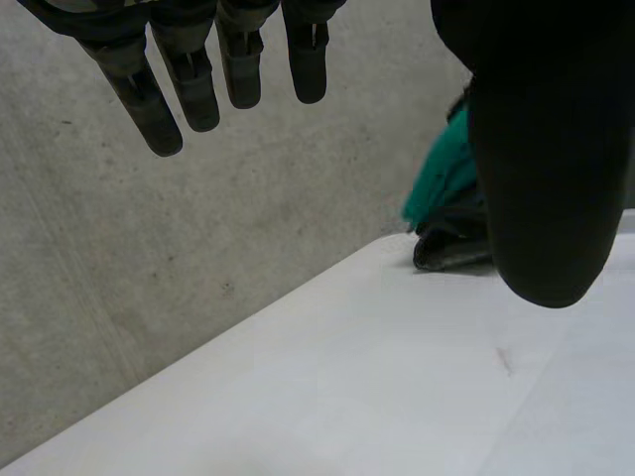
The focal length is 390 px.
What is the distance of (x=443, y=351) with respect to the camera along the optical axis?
0.417 meters

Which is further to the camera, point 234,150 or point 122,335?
point 234,150

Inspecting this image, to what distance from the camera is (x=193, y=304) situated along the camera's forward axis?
704 mm

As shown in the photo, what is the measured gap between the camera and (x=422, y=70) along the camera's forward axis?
115.1 cm

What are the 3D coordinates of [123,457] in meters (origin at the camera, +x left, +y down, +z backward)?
(0.221, 0.246, -0.438)

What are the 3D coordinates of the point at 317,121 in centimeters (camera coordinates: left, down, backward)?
(0.1, -27.8, -90.2)

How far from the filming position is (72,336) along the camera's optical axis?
0.587 meters

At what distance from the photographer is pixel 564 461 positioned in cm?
25.3

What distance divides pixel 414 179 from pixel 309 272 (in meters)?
0.449

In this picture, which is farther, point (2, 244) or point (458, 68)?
point (458, 68)

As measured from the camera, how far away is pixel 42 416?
1.834 feet

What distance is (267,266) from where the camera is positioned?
2.627ft

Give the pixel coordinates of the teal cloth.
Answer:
[445, 182]

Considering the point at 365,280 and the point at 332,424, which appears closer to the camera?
the point at 332,424

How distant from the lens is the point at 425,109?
115.2 cm

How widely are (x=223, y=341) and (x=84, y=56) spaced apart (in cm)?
52.1

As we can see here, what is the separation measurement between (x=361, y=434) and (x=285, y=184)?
1.928 feet

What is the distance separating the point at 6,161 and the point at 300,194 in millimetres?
510
